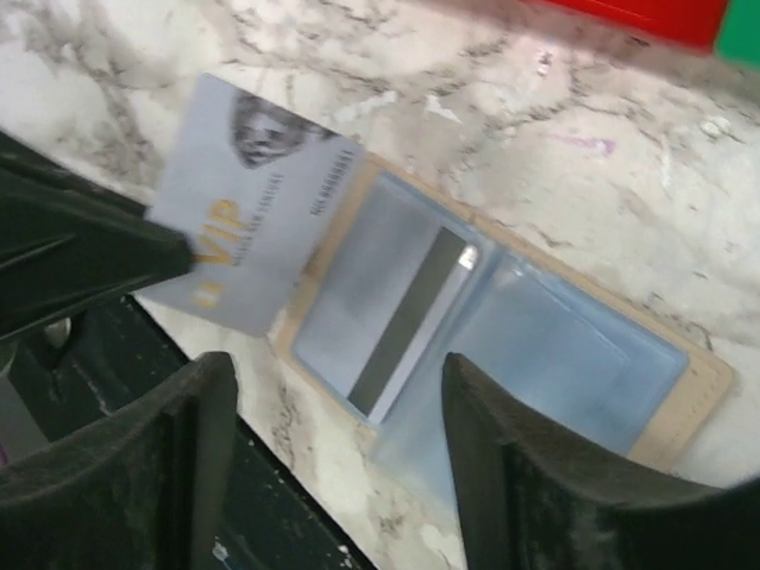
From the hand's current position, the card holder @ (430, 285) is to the right.
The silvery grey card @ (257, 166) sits 7.1 centimetres from the gripper's fingertips.
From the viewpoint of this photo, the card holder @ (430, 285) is 24.0 centimetres away.
